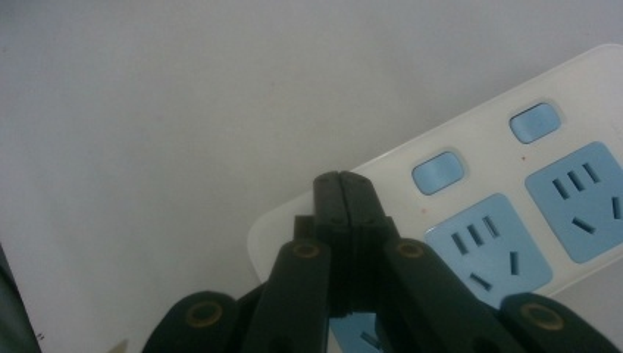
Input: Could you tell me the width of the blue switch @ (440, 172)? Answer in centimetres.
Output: Best guess: 1.1 centimetres.
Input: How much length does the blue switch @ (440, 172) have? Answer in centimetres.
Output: It's 1.8 centimetres long.
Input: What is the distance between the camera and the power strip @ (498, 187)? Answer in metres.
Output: About 0.114 metres from the camera.
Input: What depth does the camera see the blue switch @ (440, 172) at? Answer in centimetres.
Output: Roughly 11.5 centimetres.
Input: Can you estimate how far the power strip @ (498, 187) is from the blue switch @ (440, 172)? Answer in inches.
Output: It comes to 0.8 inches.
